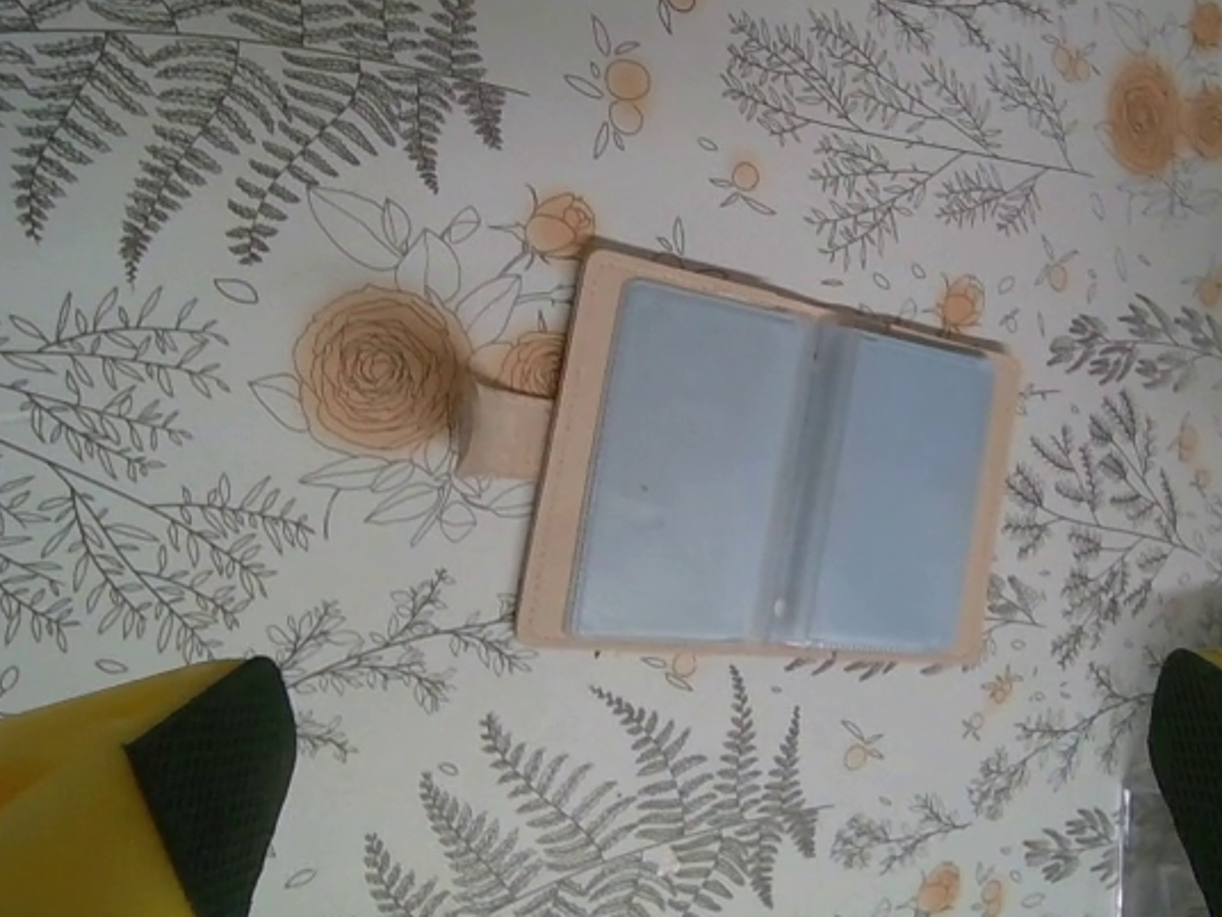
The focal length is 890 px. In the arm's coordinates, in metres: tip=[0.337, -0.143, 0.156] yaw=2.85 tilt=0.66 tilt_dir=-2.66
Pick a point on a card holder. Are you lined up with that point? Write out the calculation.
Card holder: at (774, 482)
Going straight down, the gripper lands at: (434, 512)
Gap right in the picture ≈ 0.094 m
Gap up in the picture ≈ 0.001 m
Picture right, in the arm's axes = (cos(yaw), sin(yaw)) = (cos(2.85), sin(2.85)) = (-0.958, 0.287)
Picture up, in the arm's axes = (-sin(yaw), cos(yaw)) = (-0.287, -0.958)
Move = gap right * picture right + gap up * picture up = 0.094 * (-0.958, 0.287) + 0.001 * (-0.287, -0.958) = (-0.090, 0.026) m
Goal = tip + move = (0.337, -0.143) + (-0.090, 0.026) = (0.247, -0.117) m
Distance to move = sqrt((-0.090)^2 + 0.026^2) = 0.094 m
Lined up (within 0.02 m)? 0.094 >= 0.02, so no
